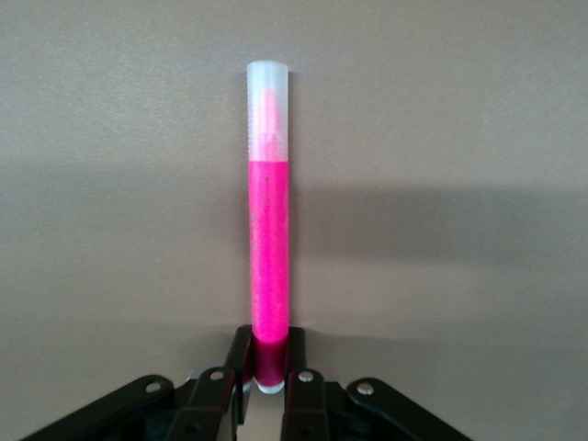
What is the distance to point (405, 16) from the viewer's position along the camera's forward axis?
5.22 inches

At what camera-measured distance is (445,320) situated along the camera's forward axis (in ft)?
0.51

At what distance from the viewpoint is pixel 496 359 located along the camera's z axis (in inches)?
6.16

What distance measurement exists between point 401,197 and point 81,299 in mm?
150

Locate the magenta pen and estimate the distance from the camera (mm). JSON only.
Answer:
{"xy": [268, 231], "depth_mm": 134}

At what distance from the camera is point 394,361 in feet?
0.52

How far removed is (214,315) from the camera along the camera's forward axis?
0.16m

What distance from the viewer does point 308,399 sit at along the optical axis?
4.16 inches

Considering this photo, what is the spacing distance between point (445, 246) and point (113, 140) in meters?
0.14

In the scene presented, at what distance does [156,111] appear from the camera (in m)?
0.14

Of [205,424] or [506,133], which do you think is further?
[506,133]

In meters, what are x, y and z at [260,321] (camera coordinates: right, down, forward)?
(-0.014, 0.039, 0.140)

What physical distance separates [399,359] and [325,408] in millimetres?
69

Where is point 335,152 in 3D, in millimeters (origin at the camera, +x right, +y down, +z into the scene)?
(16, -28, 143)

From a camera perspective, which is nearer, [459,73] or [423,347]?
[459,73]

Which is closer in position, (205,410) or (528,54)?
(205,410)

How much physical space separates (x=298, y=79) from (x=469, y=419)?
0.17m

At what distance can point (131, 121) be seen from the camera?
0.477 ft
